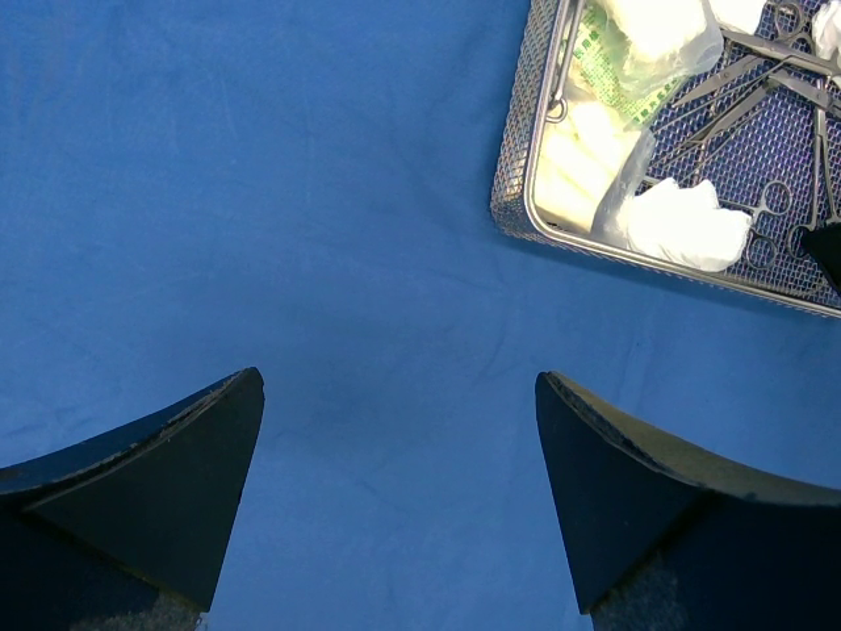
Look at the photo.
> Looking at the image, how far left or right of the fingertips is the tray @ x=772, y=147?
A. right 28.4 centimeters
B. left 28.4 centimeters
A. right 28.4 centimeters
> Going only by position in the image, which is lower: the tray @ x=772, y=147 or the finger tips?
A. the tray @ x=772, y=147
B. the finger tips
B. the finger tips
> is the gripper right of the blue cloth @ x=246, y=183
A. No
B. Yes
B. Yes
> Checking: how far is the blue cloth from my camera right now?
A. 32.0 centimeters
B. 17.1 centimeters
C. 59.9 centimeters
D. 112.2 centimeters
A. 32.0 centimeters
